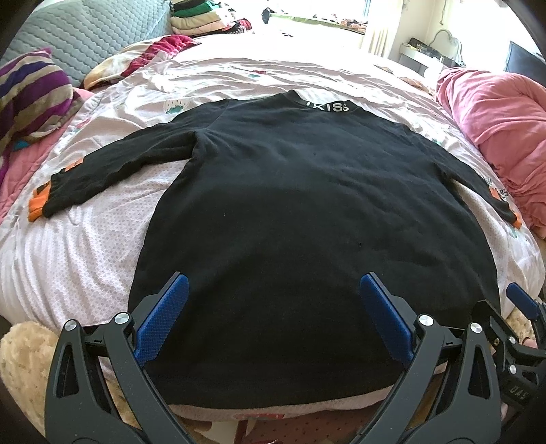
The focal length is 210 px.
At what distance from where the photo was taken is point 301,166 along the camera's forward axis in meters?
0.24

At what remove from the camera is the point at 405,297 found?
0.15 metres

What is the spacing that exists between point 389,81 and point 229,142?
84.5 centimetres

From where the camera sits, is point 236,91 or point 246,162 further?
point 236,91

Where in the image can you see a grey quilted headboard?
[85, 34]

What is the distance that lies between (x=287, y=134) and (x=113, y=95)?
518 millimetres

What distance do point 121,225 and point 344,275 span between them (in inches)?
8.43

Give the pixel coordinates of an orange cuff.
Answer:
[37,204]

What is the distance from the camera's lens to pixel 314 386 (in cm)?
11.3

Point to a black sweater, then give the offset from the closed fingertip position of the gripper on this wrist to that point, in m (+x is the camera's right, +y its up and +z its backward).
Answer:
(300, 212), offset (0.026, 0.040, -0.063)

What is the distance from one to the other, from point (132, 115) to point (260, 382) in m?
0.46

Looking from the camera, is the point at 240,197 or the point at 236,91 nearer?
the point at 240,197

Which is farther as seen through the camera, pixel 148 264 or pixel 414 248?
pixel 414 248

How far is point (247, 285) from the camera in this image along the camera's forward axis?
0.492 feet

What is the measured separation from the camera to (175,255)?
15.4 cm

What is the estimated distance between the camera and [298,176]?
224 mm

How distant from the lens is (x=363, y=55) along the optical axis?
3.453 feet

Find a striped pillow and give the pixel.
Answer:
(30, 92)

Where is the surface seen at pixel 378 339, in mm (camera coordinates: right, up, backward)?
(84, -97, -131)

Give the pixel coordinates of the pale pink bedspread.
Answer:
(81,246)

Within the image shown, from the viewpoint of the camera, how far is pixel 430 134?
37.1 cm

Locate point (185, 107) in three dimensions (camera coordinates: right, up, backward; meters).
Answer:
(-0.166, 0.210, -0.337)
